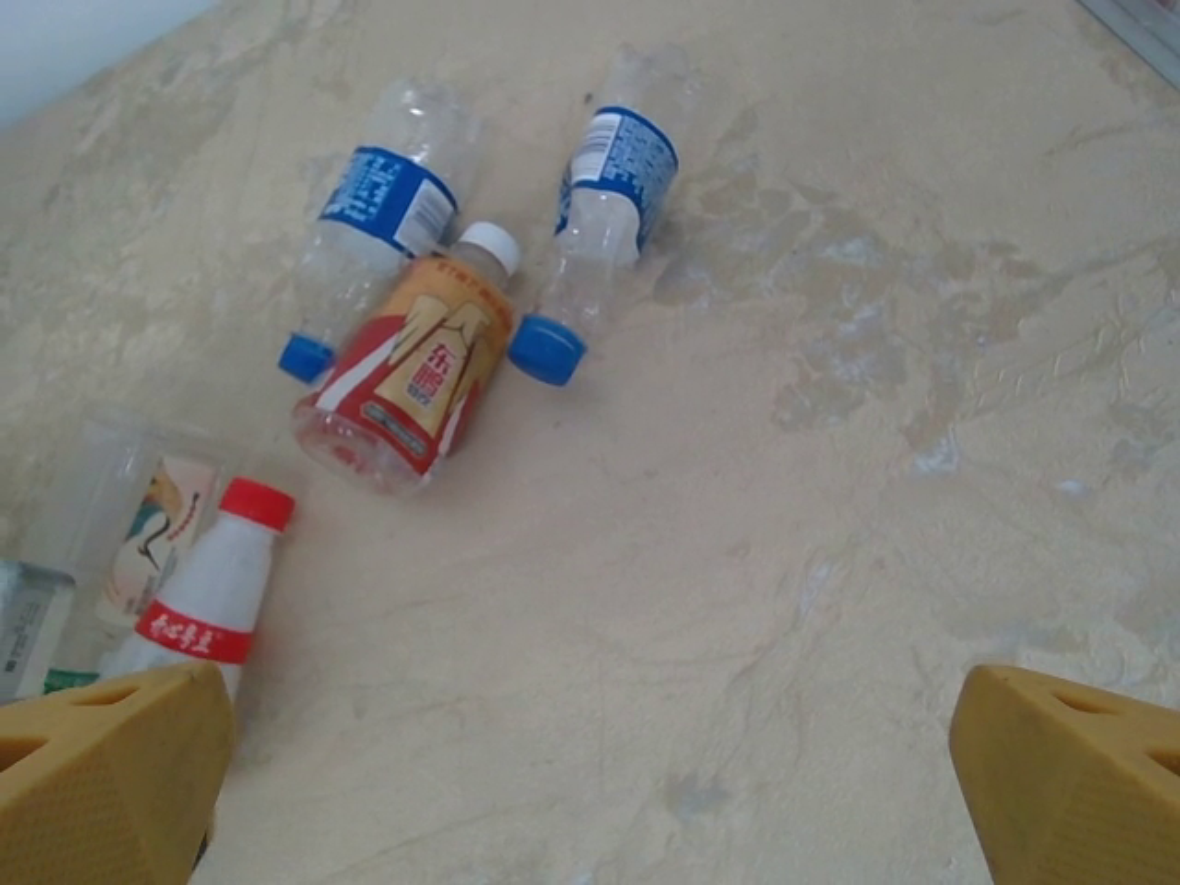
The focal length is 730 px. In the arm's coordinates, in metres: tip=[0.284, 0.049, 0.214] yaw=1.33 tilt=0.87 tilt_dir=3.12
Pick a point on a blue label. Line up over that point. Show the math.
Blue label: at (388, 198)
Where the gripper would land: (728, 716)
Gap right in the image ≈ -0.136 m
Gap up in the image ≈ 0.223 m
Image right, in the arm's axes = (cos(yaw), sin(yaw)) = (cos(1.33), sin(1.33)) = (0.238, 0.971)
Image up, in the arm's axes = (-sin(yaw), cos(yaw)) = (-0.971, 0.238)
Move = gap right × image right + gap up × image up = -0.136 × (0.238, 0.971) + 0.223 × (-0.971, 0.238) = (-0.249, -0.079) m
Goal = tip + move = (0.284, 0.049) + (-0.249, -0.079) = (0.035, -0.030) m
Distance to move = √((-0.249)² + (-0.079)²) = 0.261 m
Lined up before moving (within 0.02 m)? 0.261 ≥ 0.02, so no
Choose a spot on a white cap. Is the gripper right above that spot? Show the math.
White cap: at (485, 235)
Where the gripper would land: (728, 716)
Gap right in the image ≈ -0.096 m
Gap up in the image ≈ 0.211 m
Image right, in the arm's axes = (cos(yaw), sin(yaw)) = (cos(1.33), sin(1.33)) = (0.238, 0.971)
Image up, in the arm's axes = (-sin(yaw), cos(yaw)) = (-0.971, 0.238)
Move = gap right × image right + gap up × image up = -0.096 × (0.238, 0.971) + 0.211 × (-0.971, 0.238) = (-0.228, -0.043) m
Goal = tip + move = (0.284, 0.049) + (-0.228, -0.043) = (0.056, 0.006) m
Distance to move = √((-0.228)² + (-0.043)²) = 0.232 m
Lined up (within 0.02 m)? 0.232 ≥ 0.02, so no
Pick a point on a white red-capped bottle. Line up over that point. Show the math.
White red-capped bottle: at (203, 616)
Where the gripper would land: (728, 716)
Gap right in the image ≈ -0.212 m
Gap up in the image ≈ 0.038 m
Image right, in the arm's axes = (cos(yaw), sin(yaw)) = (cos(1.33), sin(1.33)) = (0.238, 0.971)
Image up, in the arm's axes = (-sin(yaw), cos(yaw)) = (-0.971, 0.238)
Move = gap right × image right + gap up × image up = -0.212 × (0.238, 0.971) + 0.038 × (-0.971, 0.238) = (-0.087, -0.197) m
Goal = tip + move = (0.284, 0.049) + (-0.087, -0.197) = (0.197, -0.148) m
Distance to move = √((-0.087)² + (-0.197)²) = 0.215 m
Lined up before moving (within 0.02 m)? 0.215 ≥ 0.02, so no
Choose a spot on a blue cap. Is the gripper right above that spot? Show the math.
Blue cap: at (546, 351)
Where the gripper would land: (728, 716)
Gap right in the image ≈ -0.063 m
Gap up in the image ≈ 0.142 m
Image right, in the arm's axes = (cos(yaw), sin(yaw)) = (cos(1.33), sin(1.33)) = (0.238, 0.971)
Image up, in the arm's axes = (-sin(yaw), cos(yaw)) = (-0.971, 0.238)
Move = gap right × image right + gap up × image up = -0.063 × (0.238, 0.971) + 0.142 × (-0.971, 0.238) = (-0.153, -0.027) m
Goal = tip + move = (0.284, 0.049) + (-0.153, -0.027) = (0.131, 0.022) m
Distance to move = √((-0.153)² + (-0.027)²) = 0.155 m
Lined up (within 0.02 m)? 0.155 ≥ 0.02, so no
